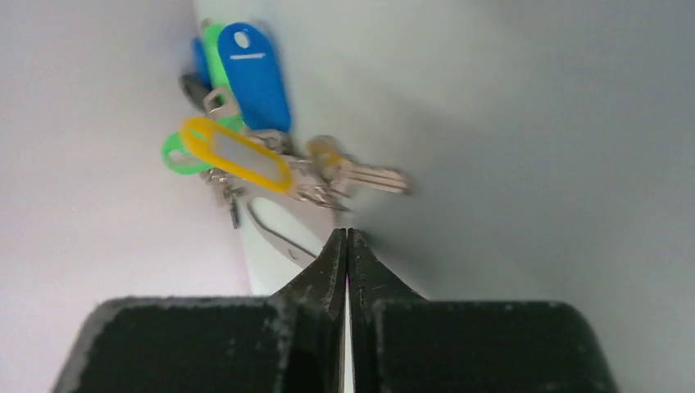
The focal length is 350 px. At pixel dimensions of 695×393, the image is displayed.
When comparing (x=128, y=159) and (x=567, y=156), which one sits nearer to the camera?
(x=567, y=156)

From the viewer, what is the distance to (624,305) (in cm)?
7.0

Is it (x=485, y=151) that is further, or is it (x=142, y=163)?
(x=142, y=163)

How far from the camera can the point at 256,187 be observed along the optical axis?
221 mm

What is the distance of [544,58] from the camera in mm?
62

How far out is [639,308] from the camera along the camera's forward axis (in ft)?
0.223

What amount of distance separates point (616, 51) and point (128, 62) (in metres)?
0.215

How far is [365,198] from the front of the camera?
0.131 meters

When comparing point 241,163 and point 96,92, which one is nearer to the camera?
point 241,163

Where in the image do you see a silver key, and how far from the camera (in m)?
[370, 176], 0.119 m

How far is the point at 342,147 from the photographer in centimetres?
12.7

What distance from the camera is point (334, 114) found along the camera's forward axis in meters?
0.122

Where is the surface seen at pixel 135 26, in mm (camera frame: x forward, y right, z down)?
(178, -110, -88)

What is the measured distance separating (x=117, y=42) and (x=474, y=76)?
187 millimetres

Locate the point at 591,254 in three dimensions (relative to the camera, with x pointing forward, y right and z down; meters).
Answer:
(0.071, 0.049, 0.011)

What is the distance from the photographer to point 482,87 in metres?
0.074

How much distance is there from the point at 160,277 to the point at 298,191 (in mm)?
230

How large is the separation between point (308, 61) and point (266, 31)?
27 millimetres
